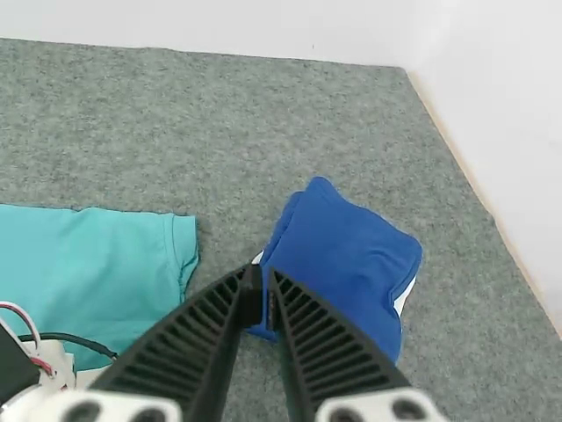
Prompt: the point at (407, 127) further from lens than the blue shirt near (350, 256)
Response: yes

